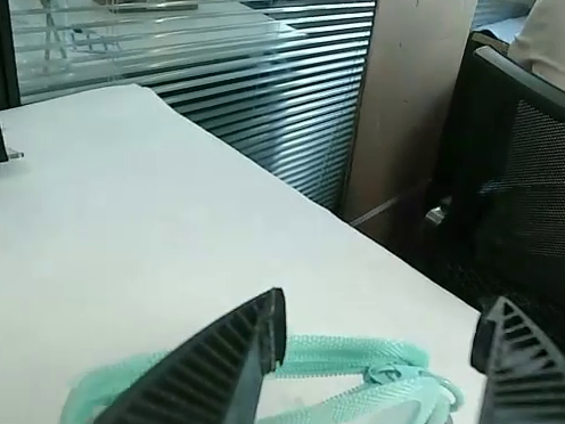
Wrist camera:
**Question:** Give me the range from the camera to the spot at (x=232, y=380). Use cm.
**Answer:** ~9.6cm

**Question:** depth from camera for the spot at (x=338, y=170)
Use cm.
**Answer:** ~128.3cm

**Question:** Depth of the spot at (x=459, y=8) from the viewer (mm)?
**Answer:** ~1160mm

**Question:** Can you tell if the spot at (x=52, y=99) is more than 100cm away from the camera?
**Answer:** no

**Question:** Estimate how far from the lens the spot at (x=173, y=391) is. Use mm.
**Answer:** ~93mm

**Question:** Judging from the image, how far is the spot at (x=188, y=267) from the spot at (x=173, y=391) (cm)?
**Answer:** ~38.8cm

